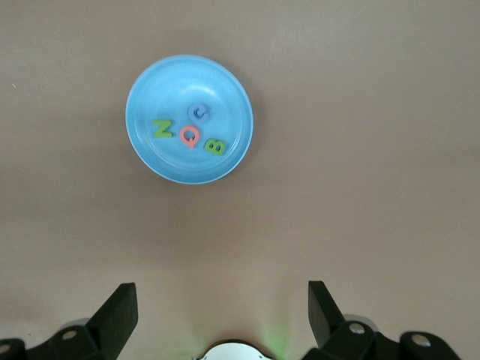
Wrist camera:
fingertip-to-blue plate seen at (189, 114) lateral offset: 69 millimetres to the left
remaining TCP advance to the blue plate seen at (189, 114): 314 millimetres
